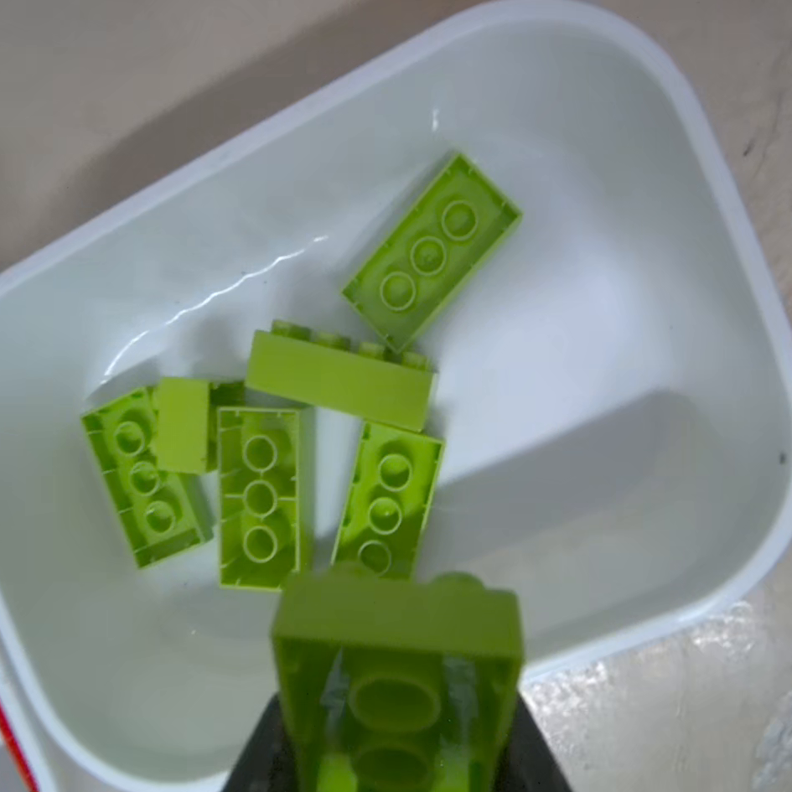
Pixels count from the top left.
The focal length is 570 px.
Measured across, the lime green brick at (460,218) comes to 3.2 cm.
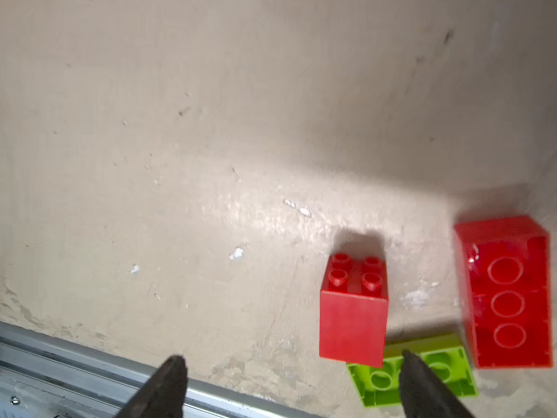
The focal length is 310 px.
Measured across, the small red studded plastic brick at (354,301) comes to 3.1 cm.
